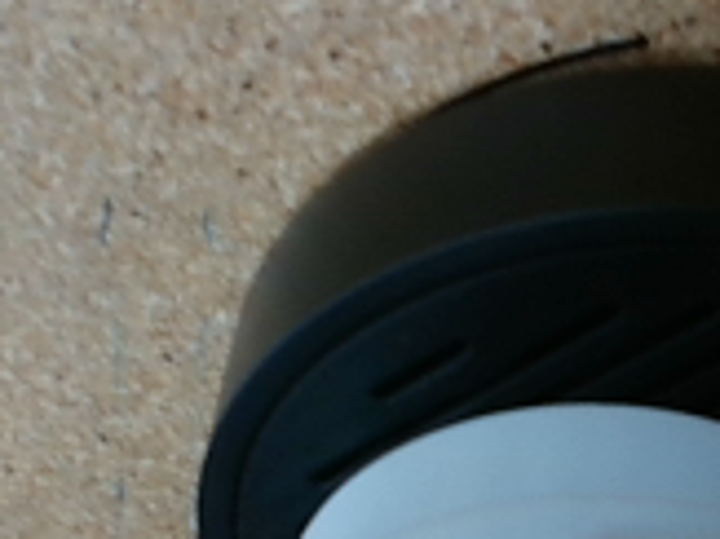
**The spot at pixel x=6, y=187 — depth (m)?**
approx. 0.18 metres

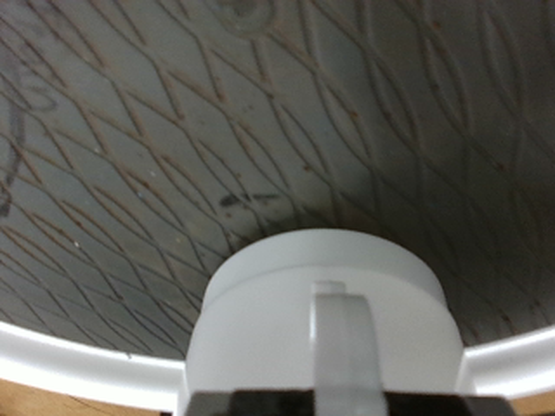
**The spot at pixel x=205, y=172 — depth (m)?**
approx. 0.12 metres

